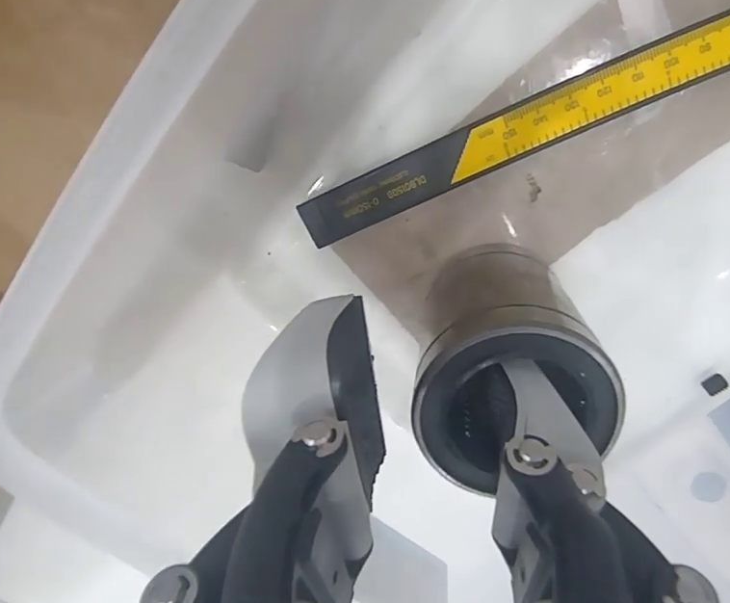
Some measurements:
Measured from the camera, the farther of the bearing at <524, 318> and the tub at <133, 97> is the bearing.
